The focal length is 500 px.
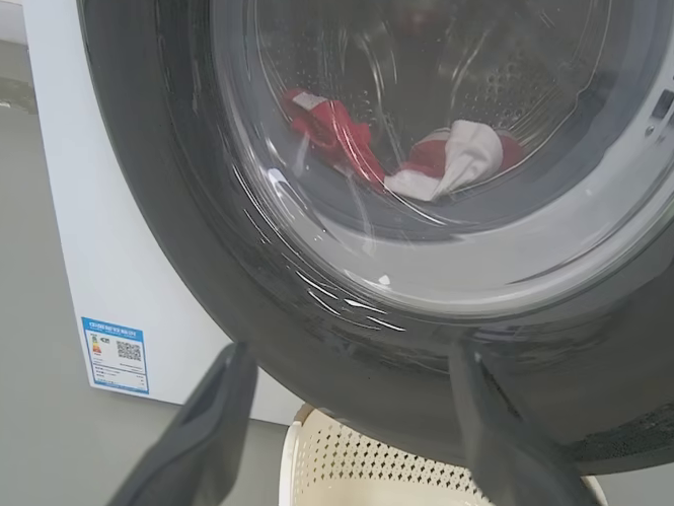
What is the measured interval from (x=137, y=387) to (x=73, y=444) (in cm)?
8.7

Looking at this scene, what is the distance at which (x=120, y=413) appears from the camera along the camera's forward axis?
570 mm

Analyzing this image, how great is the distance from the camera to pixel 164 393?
565 millimetres

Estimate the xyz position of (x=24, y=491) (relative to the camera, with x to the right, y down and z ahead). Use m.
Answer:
(-0.312, 0.237, 0.474)

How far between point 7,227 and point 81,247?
1.368 feet

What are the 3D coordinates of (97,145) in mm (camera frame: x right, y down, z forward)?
(-192, -86, 415)

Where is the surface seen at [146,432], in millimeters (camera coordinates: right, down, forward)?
(-219, 206, 556)

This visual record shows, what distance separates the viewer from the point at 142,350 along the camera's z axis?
53.0cm

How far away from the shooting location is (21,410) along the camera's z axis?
54.4cm

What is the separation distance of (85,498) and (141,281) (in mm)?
231

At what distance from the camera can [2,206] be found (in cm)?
81.8

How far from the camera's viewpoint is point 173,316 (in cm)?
50.0

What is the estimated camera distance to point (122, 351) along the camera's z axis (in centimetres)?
53.3

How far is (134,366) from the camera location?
1.785 ft

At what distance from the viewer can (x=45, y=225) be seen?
0.796 metres

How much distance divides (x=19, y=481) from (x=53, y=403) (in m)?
0.098

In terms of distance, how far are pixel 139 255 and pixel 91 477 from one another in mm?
247
